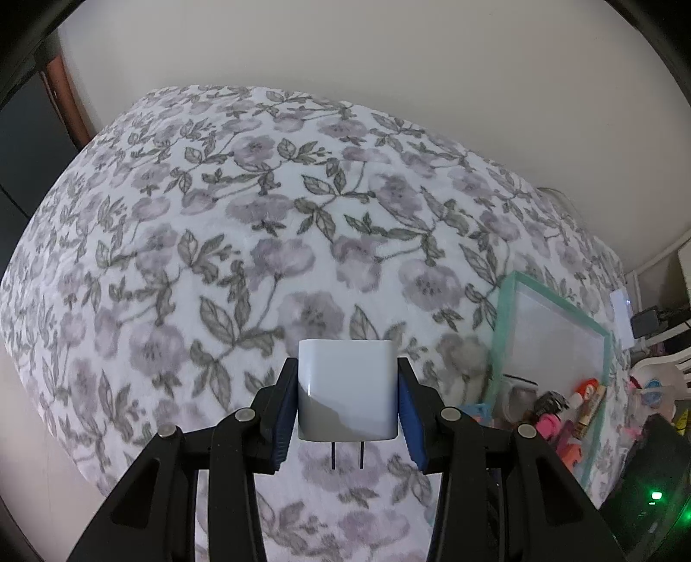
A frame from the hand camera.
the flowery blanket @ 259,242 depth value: 27 cm
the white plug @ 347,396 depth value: 10 cm
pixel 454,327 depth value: 26 cm
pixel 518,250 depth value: 31 cm
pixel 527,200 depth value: 35 cm
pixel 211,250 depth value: 26 cm
